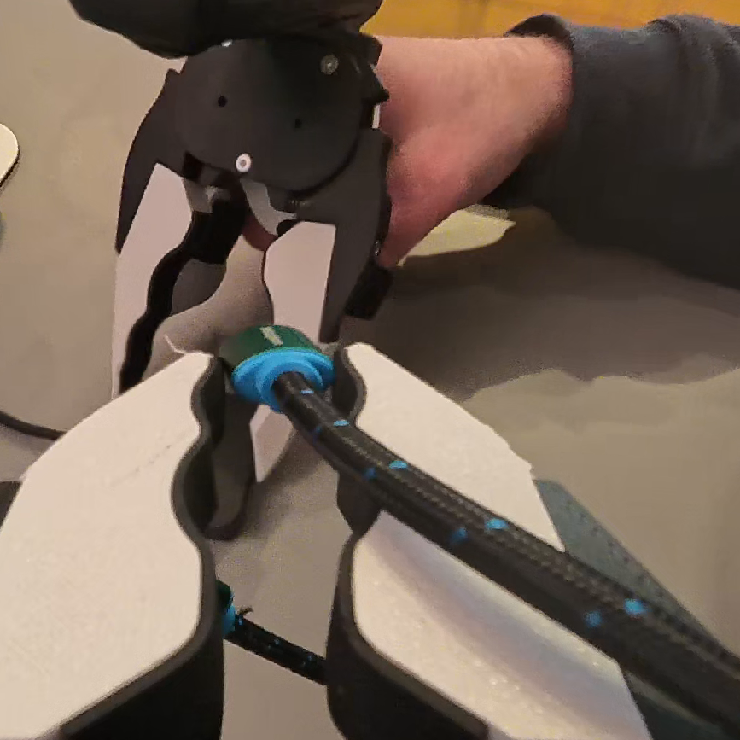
The spot at pixel [27, 175] appears at a camera distance of 36.2 centimeters.
From the camera's viewpoint, the closer of the spot at pixel [229, 72] and the spot at pixel [210, 601] is the spot at pixel [210, 601].
The z-distance from the camera to the spot at pixel [700, 249] is 35.9 centimeters.
Between the spot at pixel [167, 234] and the spot at pixel [656, 31], the one that comes first in depth is the spot at pixel [167, 234].
Along the camera's viewing axis, the spot at pixel [20, 650] is 6.4 centimeters out.
distance from the spot at pixel [656, 31] to the spot at pixel [210, 601] is roughly 31.8 centimeters
Between the spot at pixel [167, 234] and the spot at pixel [700, 249], the distance is 25.3 centimeters.
